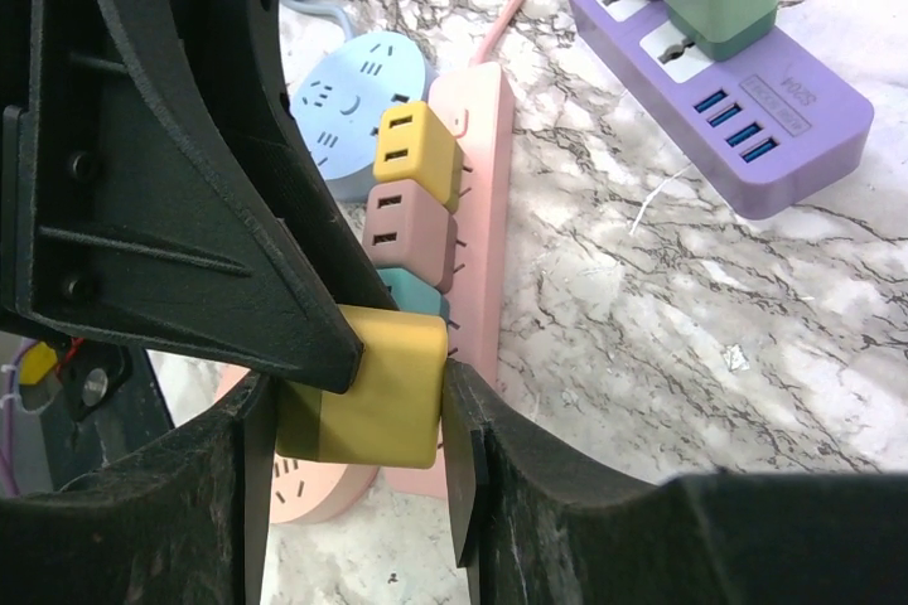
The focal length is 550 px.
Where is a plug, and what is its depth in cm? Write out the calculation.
Location: (410, 226)
Opposite edges: (406, 269), (414, 180)
Size in pixels = √((414 - 406)² + (269 - 180)²) = 89 px
Physical size ≈ 4.0 cm
Distance = focal length · physical size / size in pixels = 550 · 4.0 / 89 = 24.7 cm
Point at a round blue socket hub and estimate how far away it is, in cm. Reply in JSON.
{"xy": [372, 76], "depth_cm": 34.1}
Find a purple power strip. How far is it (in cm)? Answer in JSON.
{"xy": [766, 119], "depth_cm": 21.4}
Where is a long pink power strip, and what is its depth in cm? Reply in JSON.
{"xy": [473, 100], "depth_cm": 29.5}
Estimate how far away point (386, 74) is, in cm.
33.5
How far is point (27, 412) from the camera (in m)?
0.479
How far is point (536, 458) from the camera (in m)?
0.082
